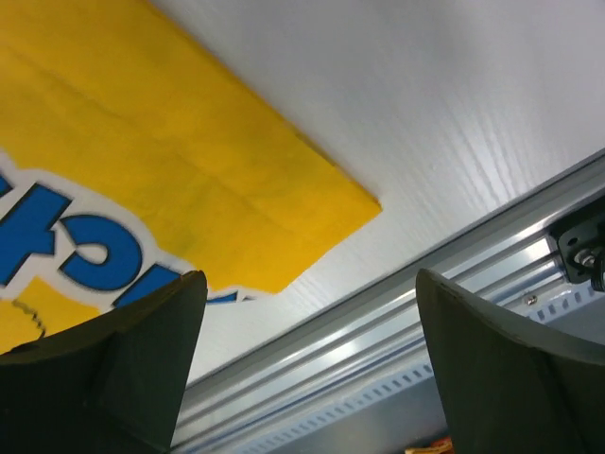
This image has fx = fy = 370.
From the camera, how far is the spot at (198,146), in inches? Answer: Estimated at 6.9 inches.
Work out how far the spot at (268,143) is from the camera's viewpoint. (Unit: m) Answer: Depth: 0.179 metres.
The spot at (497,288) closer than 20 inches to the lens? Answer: yes
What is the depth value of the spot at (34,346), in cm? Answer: It's about 7.2 centimetres away.
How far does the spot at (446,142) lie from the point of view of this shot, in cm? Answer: Roughly 19.6 centimetres.
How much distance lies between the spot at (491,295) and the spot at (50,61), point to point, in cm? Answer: The distance is about 30.9 centimetres.
